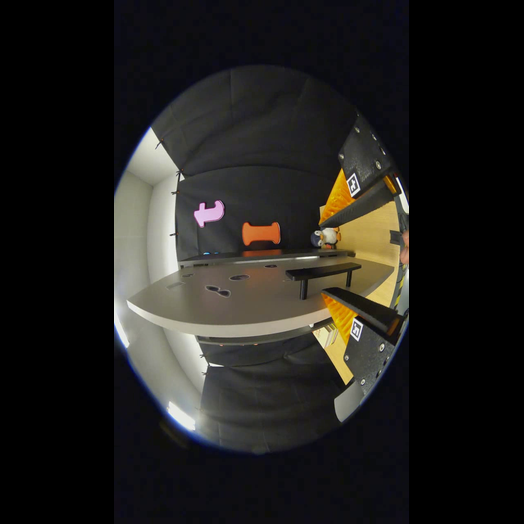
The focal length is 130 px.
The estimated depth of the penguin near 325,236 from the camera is 69.8 centimetres.
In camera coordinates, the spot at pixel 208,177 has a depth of 81.4 centimetres.
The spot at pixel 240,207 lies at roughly 89.8 centimetres from the camera.
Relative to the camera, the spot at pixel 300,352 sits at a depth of 105.1 centimetres.
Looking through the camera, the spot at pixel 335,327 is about 66.5 centimetres away.
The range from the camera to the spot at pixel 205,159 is 72.1 centimetres.
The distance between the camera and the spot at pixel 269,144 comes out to 71.5 centimetres.
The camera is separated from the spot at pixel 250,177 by 86.5 centimetres.
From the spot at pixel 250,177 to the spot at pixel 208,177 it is 38.8 centimetres.
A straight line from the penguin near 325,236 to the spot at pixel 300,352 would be 111.6 centimetres long.
